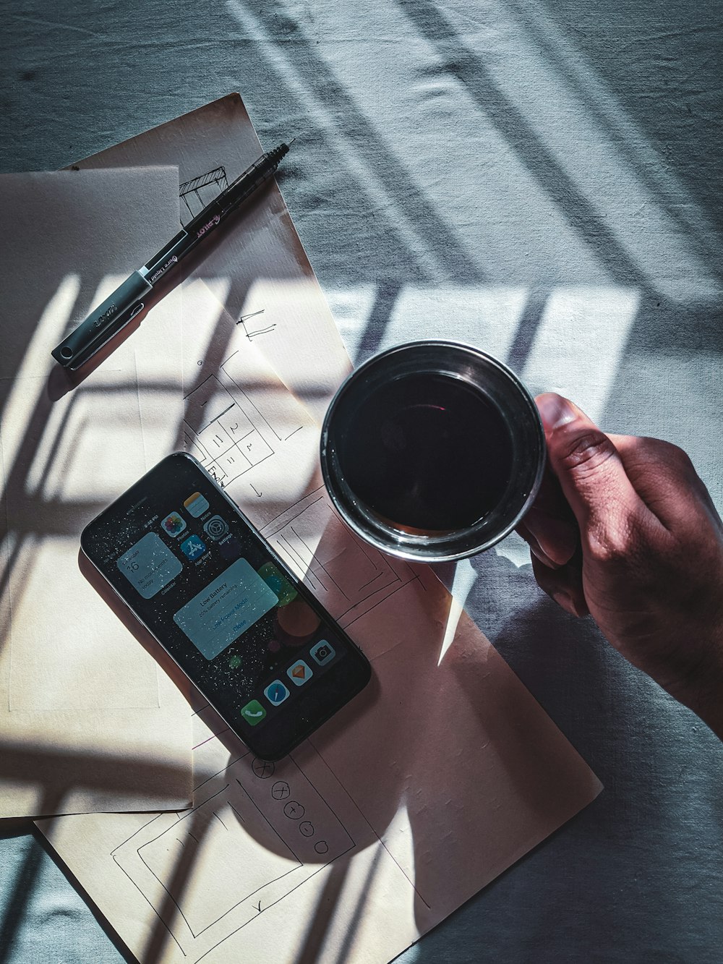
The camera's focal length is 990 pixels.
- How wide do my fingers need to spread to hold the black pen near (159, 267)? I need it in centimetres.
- 1.0 cm
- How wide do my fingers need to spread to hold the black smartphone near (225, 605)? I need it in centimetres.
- 6.8 cm
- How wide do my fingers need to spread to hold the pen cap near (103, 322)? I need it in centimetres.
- 1.5 cm
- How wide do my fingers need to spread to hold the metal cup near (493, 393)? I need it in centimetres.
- 9.1 cm
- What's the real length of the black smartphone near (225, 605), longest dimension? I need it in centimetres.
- 14.1 cm
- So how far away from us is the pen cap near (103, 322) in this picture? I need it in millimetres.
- 474 mm
